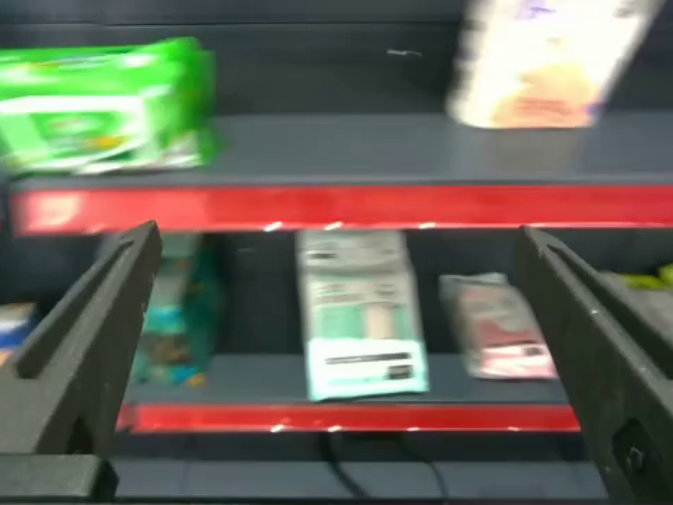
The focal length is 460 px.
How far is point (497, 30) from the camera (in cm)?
43.2
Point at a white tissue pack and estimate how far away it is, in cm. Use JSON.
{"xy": [546, 63], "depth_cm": 44.8}
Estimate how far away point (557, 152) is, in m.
0.45
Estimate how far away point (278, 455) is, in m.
1.01
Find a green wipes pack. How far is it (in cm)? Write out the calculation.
Pixel: (75, 104)
Opposite edges: (71, 48), (78, 173)
Span in the image = sqrt((78 - 71)^2 + (173 - 48)^2) = 125 px
True span ≈ 11.1 cm
Distance from the camera = focal length * true span / span in the image = 460 * 11.1 / 125 = 40.8 cm
